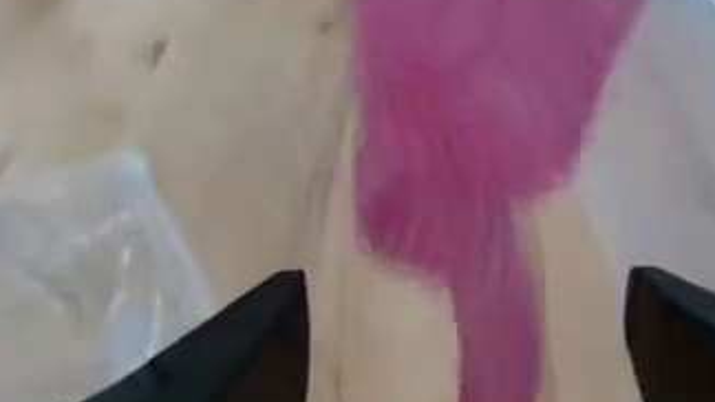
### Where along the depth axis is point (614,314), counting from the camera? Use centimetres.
32.1 cm

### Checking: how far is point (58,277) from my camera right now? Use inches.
12.8 in

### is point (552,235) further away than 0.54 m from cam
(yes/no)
no

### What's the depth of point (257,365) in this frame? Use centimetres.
7.8 cm

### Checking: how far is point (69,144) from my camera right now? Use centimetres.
39.7 cm

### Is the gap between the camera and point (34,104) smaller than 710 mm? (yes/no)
yes

